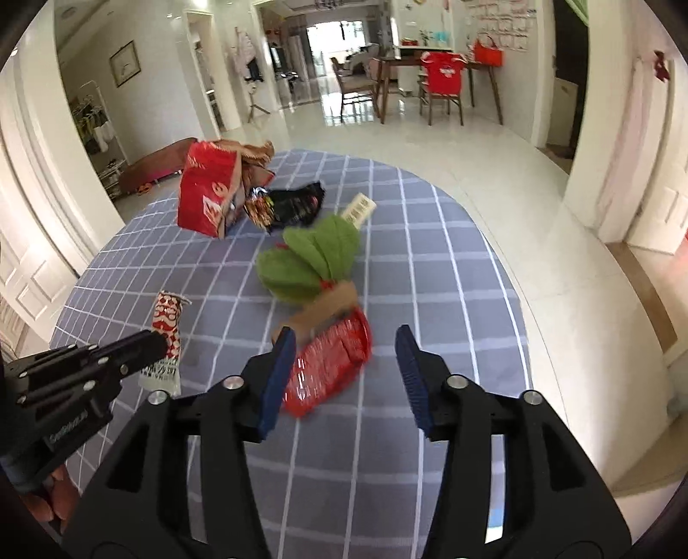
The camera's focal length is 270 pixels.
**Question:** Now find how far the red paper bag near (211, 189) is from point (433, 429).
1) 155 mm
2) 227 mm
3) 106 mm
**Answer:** 2)

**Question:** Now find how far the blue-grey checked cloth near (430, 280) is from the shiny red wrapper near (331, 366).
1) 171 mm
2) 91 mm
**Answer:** 2)

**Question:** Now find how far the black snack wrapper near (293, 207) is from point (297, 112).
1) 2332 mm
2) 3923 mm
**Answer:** 2)

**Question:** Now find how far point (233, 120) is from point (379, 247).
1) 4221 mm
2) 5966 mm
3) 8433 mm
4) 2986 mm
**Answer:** 1)

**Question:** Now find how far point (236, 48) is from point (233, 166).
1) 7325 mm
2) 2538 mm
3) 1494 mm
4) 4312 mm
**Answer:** 4)

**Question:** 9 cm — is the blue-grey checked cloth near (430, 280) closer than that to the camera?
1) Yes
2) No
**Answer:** 2)

